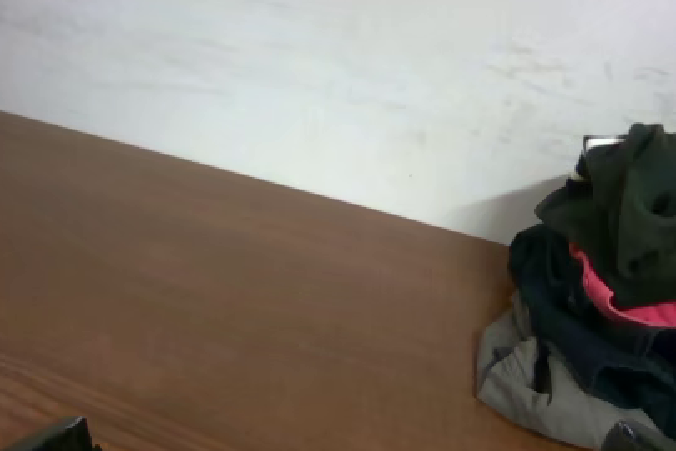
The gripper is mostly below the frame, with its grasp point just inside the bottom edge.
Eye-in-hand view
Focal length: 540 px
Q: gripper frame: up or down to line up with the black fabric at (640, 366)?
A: down
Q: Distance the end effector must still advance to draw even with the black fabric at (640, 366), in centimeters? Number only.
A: 19.9
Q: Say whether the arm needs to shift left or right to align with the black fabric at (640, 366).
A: right
